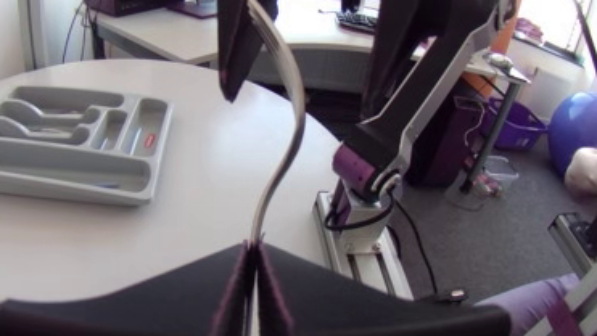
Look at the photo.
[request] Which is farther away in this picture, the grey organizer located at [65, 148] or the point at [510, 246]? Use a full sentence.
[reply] In this photo, of the grey organizer located at [65, 148] and the point at [510, 246], the more distant one is the point at [510, 246].
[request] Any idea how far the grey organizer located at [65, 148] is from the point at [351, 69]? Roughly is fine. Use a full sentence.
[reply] The distance separating the grey organizer located at [65, 148] and the point at [351, 69] is roughly 211 centimetres.
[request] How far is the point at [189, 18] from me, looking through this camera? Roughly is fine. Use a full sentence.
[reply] Along the camera's viewing axis, the point at [189, 18] is 125 centimetres out.
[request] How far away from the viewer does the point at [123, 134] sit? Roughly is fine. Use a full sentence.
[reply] From where the picture was taken, the point at [123, 134] is about 55 centimetres away.
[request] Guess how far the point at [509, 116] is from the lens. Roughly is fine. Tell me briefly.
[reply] The point at [509, 116] sits 258 centimetres from the camera.
